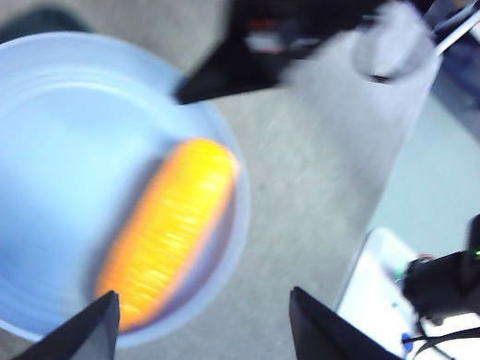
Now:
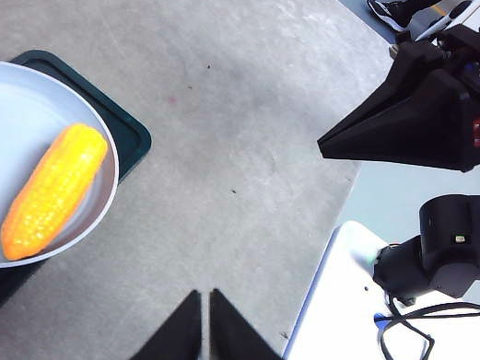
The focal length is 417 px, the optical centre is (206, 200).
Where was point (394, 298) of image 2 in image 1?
[424, 317]
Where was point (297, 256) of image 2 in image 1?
[325, 265]
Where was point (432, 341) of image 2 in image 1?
out of view
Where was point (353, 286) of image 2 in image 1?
[380, 302]
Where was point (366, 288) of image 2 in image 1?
[394, 305]
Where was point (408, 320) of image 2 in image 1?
[436, 342]
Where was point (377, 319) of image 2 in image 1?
[406, 340]
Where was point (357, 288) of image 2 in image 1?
[384, 304]
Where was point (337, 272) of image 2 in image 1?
[366, 285]
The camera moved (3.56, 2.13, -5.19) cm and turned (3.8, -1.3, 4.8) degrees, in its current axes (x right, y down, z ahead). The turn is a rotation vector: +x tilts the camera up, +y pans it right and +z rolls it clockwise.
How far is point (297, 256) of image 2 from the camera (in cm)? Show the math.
Same point in image 1: (325, 265)
Lens distortion: small
Corrected for the turn = (325, 265) rotated by (-3.8, 1.3, -4.8) degrees = (343, 283)
Disparity in x = 343 - 297 = 46 px
Pixels from centre = 343 - 206 = 137 px
Depth = (focal length · move right - pixels from centre · move ahead) / disparity = (417 · 3.56 - 137 · (-5.19)) / 46 = (1484.52 - (-711.03)) / 46 = 2195.55 / 46 = 47.7 cm
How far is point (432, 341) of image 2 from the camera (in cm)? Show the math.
Same point in image 1: out of view, so can't triangulate
Depth by eye ≈ 48.8 cm
